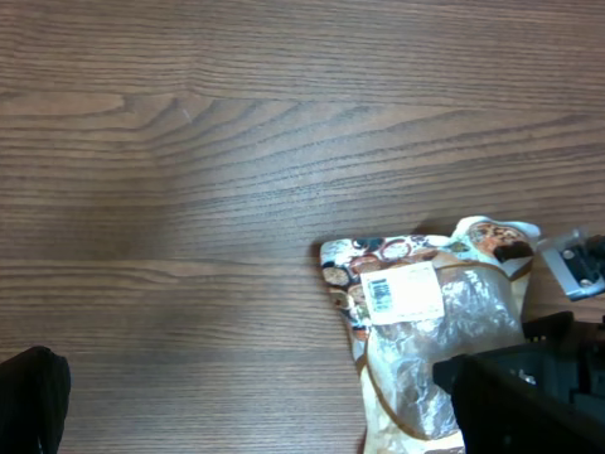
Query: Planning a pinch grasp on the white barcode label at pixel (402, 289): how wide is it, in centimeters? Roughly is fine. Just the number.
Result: 5
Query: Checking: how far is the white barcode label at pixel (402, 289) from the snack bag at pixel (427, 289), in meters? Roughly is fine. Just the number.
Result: 0.02
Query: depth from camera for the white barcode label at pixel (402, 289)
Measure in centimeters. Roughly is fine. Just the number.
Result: 29
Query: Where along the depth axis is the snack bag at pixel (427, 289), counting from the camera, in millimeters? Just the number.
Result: 292
